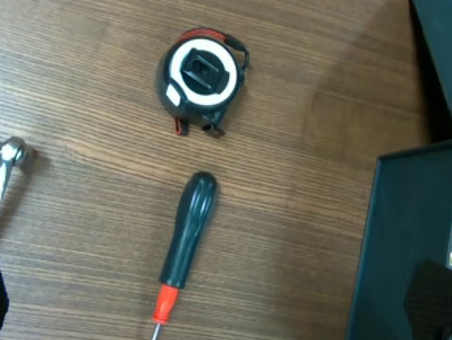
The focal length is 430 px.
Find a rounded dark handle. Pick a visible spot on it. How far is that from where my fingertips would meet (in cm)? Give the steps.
Where the fingertips would meet: pixel (204, 281), depth ≈ 9.5 cm
Rounded dark handle: pixel (198, 201), depth ≈ 27.8 cm
Ahead = object depth - fingertip depth = 27.8 - 9.5 = 18.3 cm
Right of the fingertips ≈ -0.6 cm
Down from the fingertips ≈ 1.3 cm
Total distance = sqrt(ahead^2 + right^2 + down^2) = sqrt(18.3^2 + (-0.6)^2 + 1.3^2) = 18.4 cm
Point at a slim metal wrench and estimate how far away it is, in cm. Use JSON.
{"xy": [15, 150], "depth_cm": 24.4}
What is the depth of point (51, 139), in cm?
28.2
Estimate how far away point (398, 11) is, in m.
0.37
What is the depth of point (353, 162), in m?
0.33
